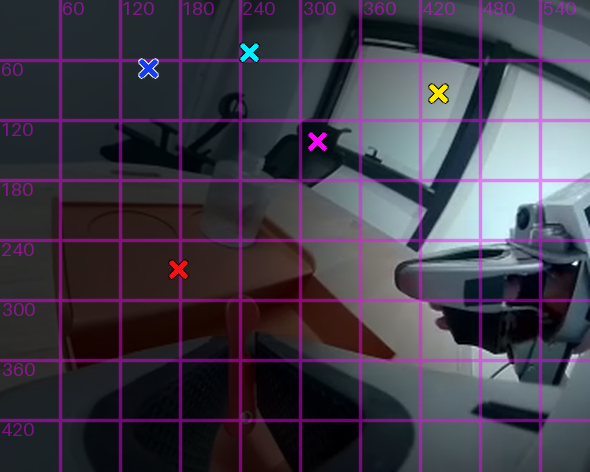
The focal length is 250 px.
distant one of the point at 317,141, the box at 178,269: the point at 317,141
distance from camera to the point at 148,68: 143 centimetres
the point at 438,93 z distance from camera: 122 centimetres
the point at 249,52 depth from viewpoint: 151 centimetres
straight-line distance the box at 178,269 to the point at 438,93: 158 centimetres
